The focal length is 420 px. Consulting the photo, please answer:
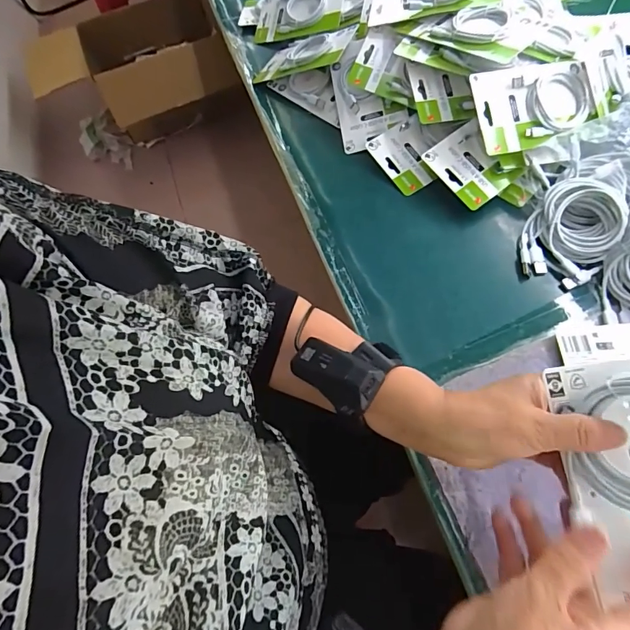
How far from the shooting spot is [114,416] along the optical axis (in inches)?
8.58

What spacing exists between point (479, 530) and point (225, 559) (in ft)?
0.759

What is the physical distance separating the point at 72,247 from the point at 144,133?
1.740 metres

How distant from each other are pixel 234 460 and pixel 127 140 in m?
1.856

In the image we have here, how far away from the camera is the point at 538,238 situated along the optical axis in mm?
472

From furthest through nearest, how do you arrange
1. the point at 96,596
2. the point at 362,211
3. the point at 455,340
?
1. the point at 362,211
2. the point at 455,340
3. the point at 96,596

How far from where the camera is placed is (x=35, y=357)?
0.662 ft

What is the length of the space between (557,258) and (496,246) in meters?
0.068

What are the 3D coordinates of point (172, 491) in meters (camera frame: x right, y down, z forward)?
(-0.070, 0.085, 0.228)

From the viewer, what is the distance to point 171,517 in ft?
0.726

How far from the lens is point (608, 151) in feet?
1.539

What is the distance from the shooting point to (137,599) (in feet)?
0.632

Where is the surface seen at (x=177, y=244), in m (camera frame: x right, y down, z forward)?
(-0.107, -0.059, 0.334)

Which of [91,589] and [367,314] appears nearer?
[91,589]

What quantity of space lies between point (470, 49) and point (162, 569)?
58.9 centimetres

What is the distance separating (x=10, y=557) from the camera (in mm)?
176

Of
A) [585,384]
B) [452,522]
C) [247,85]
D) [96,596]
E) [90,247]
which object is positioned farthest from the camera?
[247,85]

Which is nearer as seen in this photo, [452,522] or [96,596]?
[96,596]

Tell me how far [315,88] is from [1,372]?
60.4 centimetres

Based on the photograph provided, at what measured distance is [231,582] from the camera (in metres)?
0.250

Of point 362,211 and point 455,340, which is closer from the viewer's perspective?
point 455,340

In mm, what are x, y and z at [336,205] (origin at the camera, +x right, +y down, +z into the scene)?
(32, -152, 553)

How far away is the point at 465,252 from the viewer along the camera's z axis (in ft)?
1.628
